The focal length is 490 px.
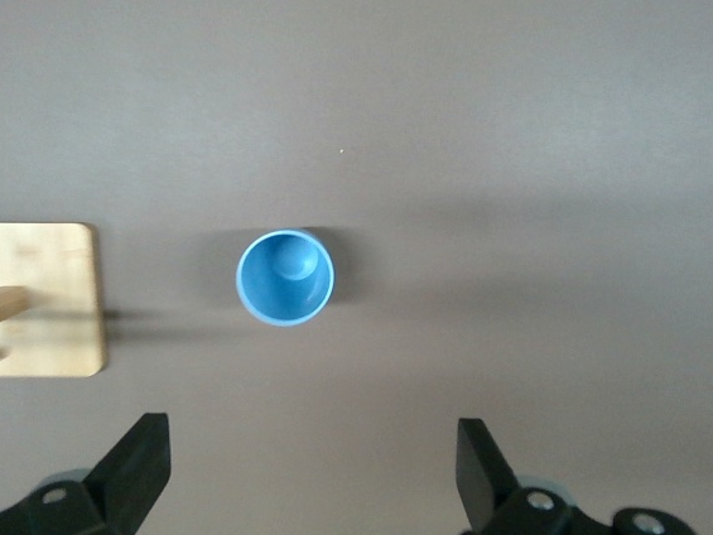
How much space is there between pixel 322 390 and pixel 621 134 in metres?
0.406

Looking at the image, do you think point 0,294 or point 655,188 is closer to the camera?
point 0,294

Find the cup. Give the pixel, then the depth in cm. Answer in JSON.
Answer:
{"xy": [287, 278], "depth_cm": 49.5}

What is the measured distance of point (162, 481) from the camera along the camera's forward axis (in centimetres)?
14.8

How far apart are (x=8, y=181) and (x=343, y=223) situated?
0.333 meters

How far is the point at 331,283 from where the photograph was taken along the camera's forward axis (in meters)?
0.445

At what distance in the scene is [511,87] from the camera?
0.479 meters

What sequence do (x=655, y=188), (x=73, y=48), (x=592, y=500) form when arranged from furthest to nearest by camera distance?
(x=592, y=500) > (x=655, y=188) > (x=73, y=48)

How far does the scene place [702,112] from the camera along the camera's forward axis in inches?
19.52

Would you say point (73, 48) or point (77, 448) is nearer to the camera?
point (73, 48)

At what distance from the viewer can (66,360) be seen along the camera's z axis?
495 mm

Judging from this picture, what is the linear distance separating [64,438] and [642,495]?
65.7cm

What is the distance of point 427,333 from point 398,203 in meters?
0.142

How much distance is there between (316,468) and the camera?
546 millimetres

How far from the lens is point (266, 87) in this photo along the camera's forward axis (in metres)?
0.465

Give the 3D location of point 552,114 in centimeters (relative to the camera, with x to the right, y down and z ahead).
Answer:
(19.4, -15.3, 48.7)

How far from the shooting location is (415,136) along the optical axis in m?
0.483

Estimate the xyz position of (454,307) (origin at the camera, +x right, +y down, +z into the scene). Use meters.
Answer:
(0.103, 0.042, 0.519)
